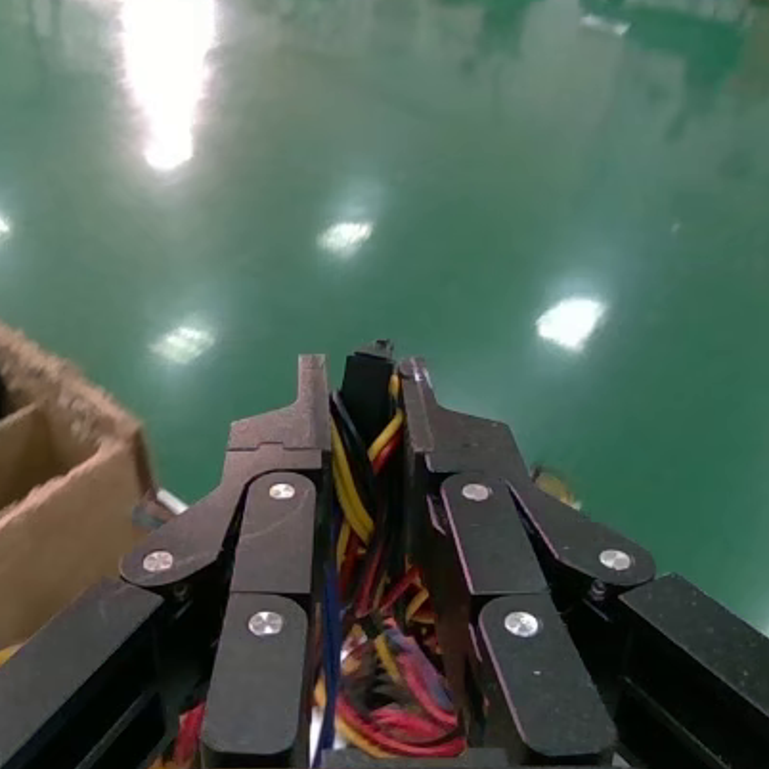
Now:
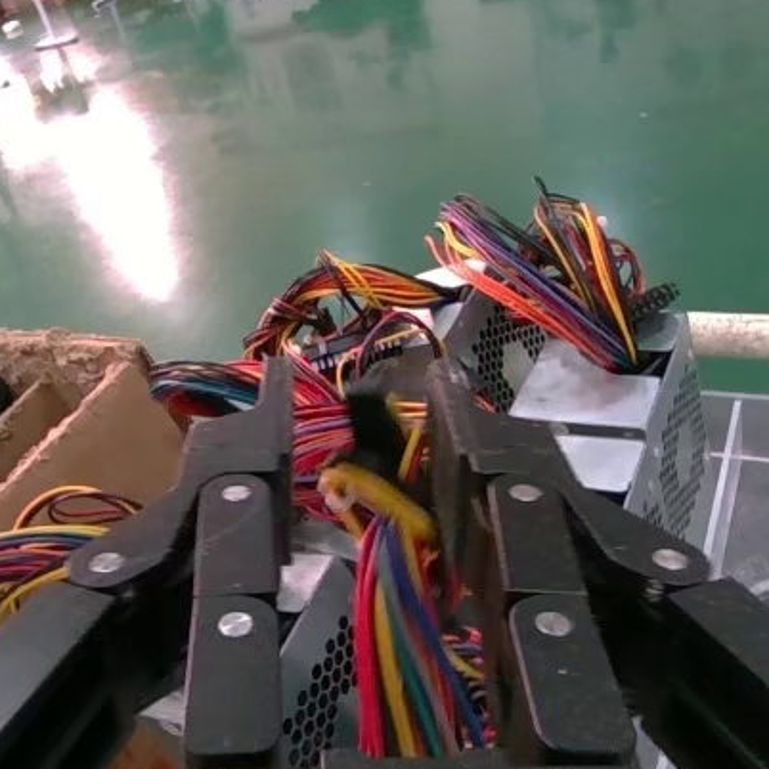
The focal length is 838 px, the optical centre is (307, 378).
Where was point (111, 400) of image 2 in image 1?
[96, 481]
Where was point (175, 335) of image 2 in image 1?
[166, 246]
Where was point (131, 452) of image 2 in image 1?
[95, 523]
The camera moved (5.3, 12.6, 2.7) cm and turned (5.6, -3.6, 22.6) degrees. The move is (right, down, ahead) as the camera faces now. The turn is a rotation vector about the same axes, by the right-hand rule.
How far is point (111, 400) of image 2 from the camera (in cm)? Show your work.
Same point in image 1: (96, 481)
Lens distortion: small
With the camera's turn undone = (96, 481) rotated by (-5.6, 3.6, -22.6) degrees = (218, 626)
Disparity in y = 626 - 400 = 226 px
Pixels from centre = 626 - 378 = 248 px
Depth = (focal length · move down - pixels from centre · move ahead) / disparity = (838 · 12.6 - 248 · 2.7) / 226 = (10558.8 - 669.6) / 226 = 9889.2 / 226 = 43.8 cm
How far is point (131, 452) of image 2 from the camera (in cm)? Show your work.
Same point in image 1: (95, 523)
Lens distortion: small
With the camera's turn undone = (95, 523) rotated by (-5.6, 3.6, -22.6) degrees = (233, 667)
Disparity in y = 667 - 452 = 215 px
Pixels from centre = 667 - 378 = 289 px
Depth = (focal length · move down - pixels from centre · move ahead) / disparity = (838 · 12.6 - 289 · 2.7) / 215 = (10558.8 - 780.3) / 215 = 9778.5 / 215 = 45.5 cm
